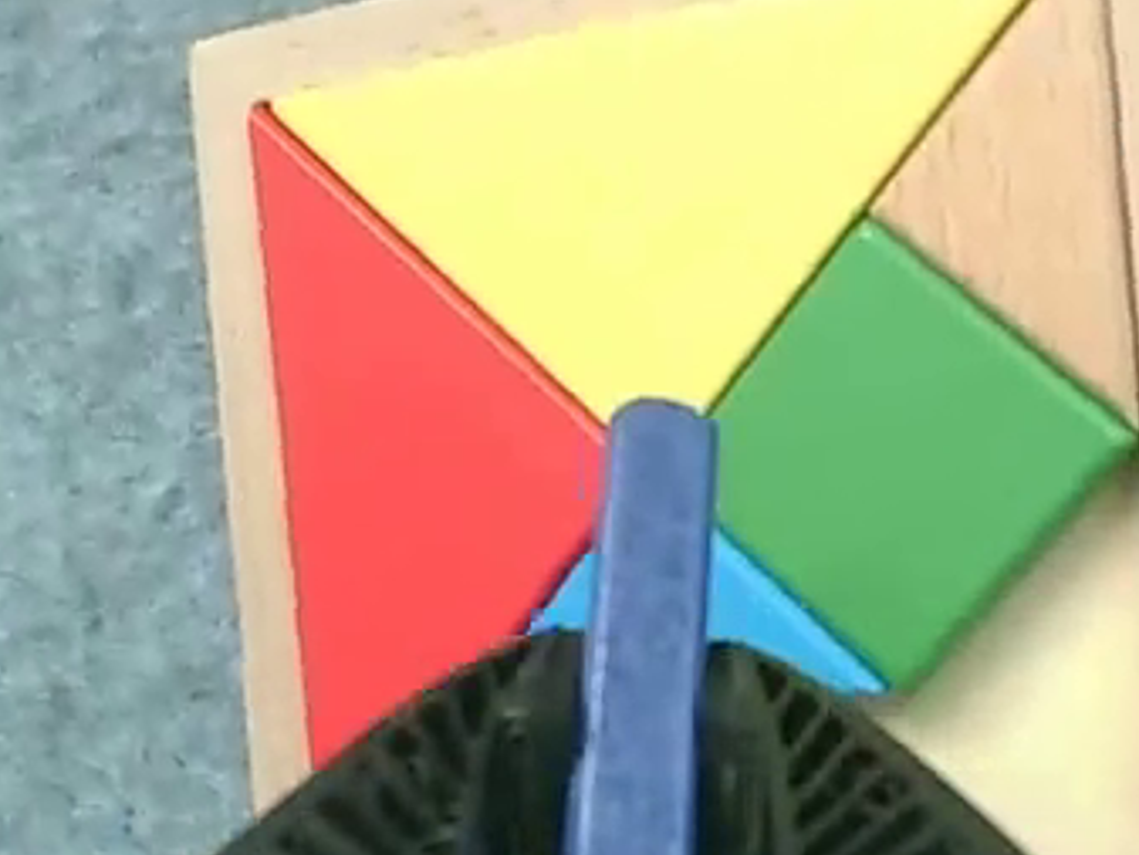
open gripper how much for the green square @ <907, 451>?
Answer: 34 millimeters
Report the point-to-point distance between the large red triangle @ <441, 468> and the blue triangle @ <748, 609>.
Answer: 41 millimeters
